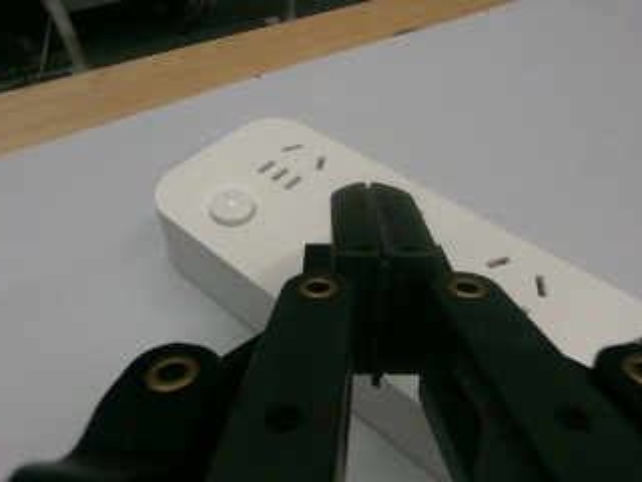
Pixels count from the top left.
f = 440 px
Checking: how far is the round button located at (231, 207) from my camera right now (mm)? about 142 mm
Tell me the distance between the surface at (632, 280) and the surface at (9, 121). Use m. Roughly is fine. about 0.33 m
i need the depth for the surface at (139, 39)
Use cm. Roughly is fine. about 167 cm
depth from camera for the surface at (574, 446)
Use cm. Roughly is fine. about 5 cm
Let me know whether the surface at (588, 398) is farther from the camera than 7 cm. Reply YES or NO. NO
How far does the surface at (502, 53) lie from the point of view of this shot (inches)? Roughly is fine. about 12 in
